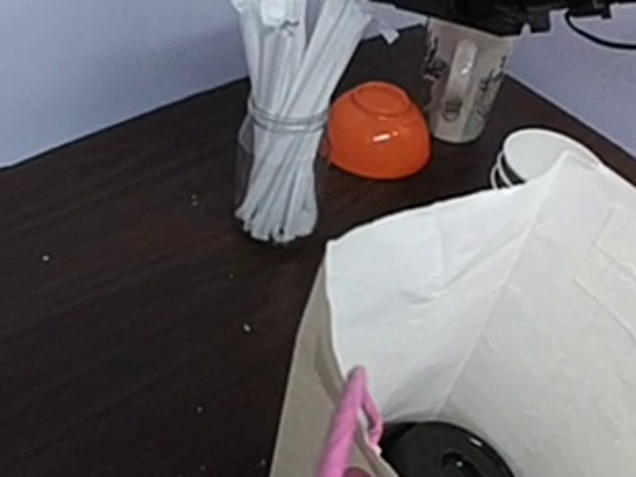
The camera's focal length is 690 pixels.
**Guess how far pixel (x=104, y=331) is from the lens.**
Seen from the camera, pixel (x=104, y=331) lies at a depth of 49.6 cm.

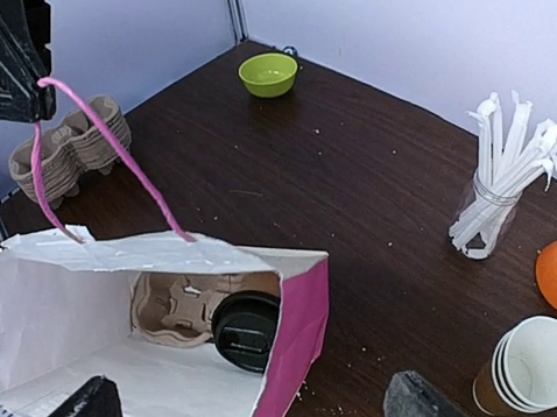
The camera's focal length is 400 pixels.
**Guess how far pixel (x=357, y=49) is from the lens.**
Seen from the camera, pixel (x=357, y=49) lies at a depth of 73.6 cm.

